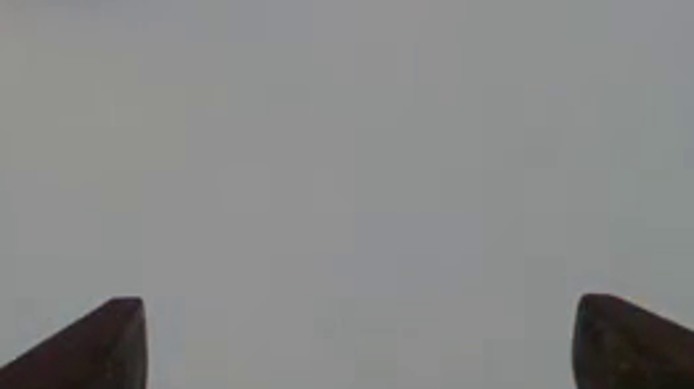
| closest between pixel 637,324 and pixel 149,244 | pixel 637,324 |
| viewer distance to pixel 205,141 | 0.328 metres |
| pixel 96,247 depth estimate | 0.318 metres |
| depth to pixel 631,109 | 0.290 metres |
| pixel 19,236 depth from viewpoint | 0.329 metres |
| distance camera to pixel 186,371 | 0.287 metres |
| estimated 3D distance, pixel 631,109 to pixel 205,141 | 0.153 metres |
